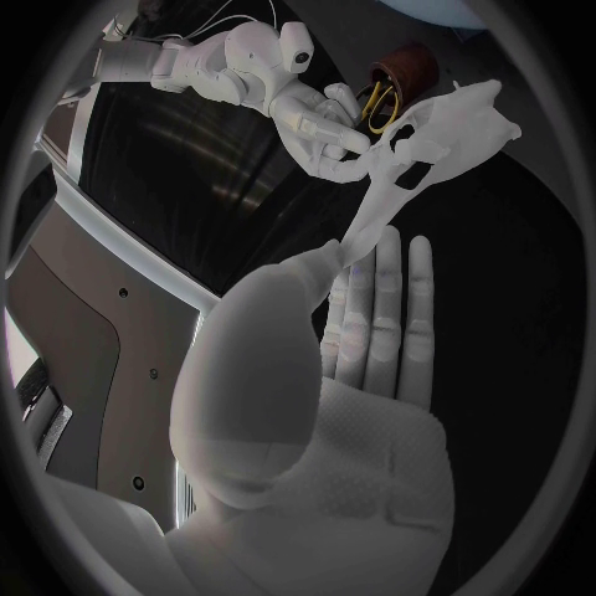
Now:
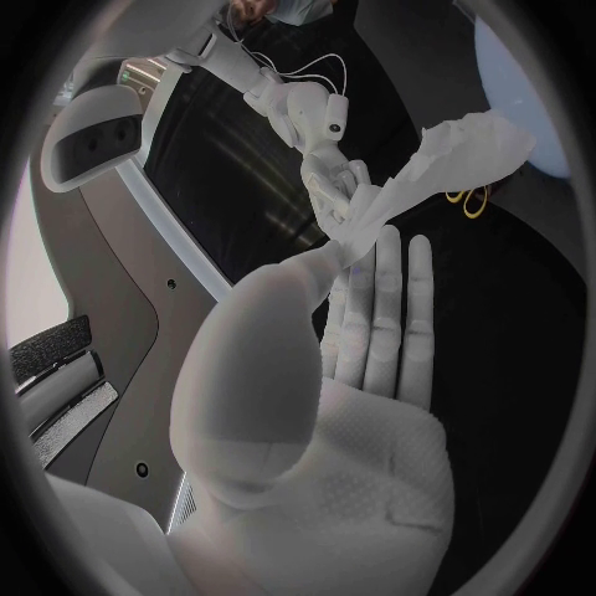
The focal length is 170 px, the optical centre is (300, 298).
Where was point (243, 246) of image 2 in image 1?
[186, 229]
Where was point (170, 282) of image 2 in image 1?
[122, 291]
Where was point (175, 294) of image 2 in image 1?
[129, 302]
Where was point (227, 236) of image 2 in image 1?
[169, 224]
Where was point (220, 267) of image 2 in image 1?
[169, 258]
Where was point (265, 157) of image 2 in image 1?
[191, 132]
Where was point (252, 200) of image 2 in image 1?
[186, 180]
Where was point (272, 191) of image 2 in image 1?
[204, 166]
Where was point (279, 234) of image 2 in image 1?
[219, 206]
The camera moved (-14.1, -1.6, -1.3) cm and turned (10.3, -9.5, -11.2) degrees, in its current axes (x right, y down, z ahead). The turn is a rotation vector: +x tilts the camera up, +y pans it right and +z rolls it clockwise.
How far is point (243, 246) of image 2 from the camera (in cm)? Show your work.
Same point in image 1: (186, 229)
Lens distortion: too large to triangulate
Depth by eye ≈ 128.2 cm
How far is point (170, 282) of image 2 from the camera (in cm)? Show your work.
Same point in image 1: (122, 291)
Lens distortion: too large to triangulate
Depth by eye ≈ 99.8 cm
